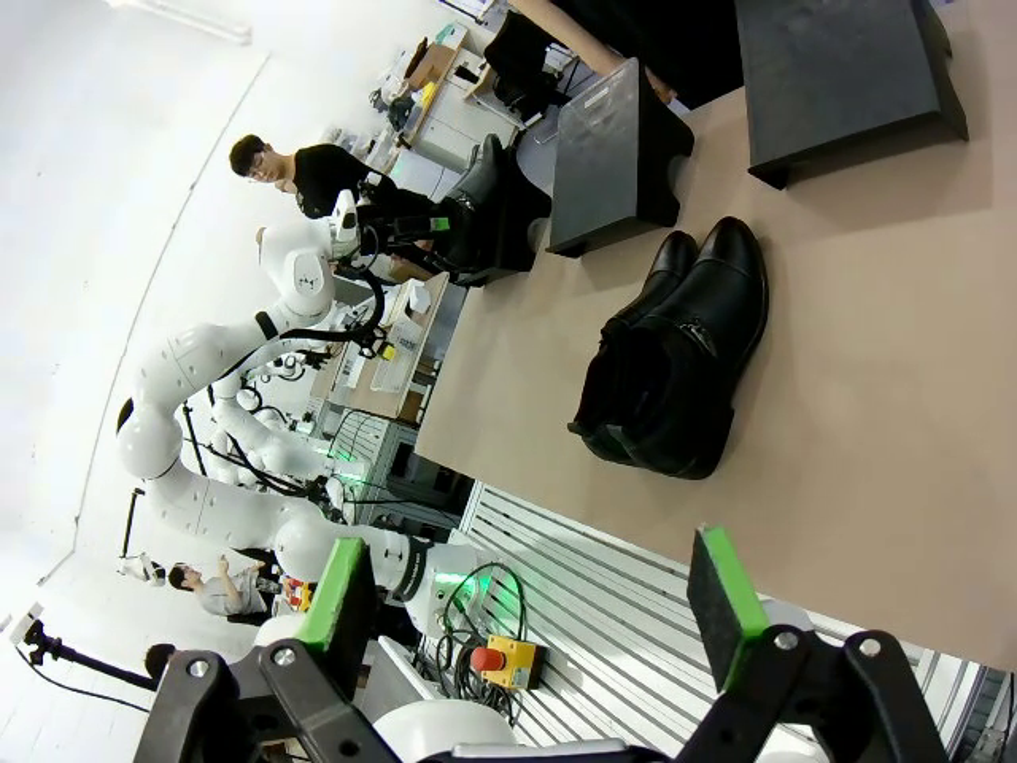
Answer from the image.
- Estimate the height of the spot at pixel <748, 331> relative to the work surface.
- roughly 1.8 centimeters
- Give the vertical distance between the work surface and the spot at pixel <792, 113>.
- roughly 7.4 centimeters
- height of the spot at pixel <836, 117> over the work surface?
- roughly 7.2 centimeters
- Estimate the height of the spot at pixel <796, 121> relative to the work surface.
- roughly 7.3 centimeters
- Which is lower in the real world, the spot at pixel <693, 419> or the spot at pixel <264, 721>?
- the spot at pixel <693, 419>
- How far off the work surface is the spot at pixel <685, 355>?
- roughly 7.5 centimeters
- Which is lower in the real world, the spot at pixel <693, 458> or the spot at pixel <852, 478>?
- the spot at pixel <852, 478>
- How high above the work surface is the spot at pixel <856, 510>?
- roughly 0.0 centimeters
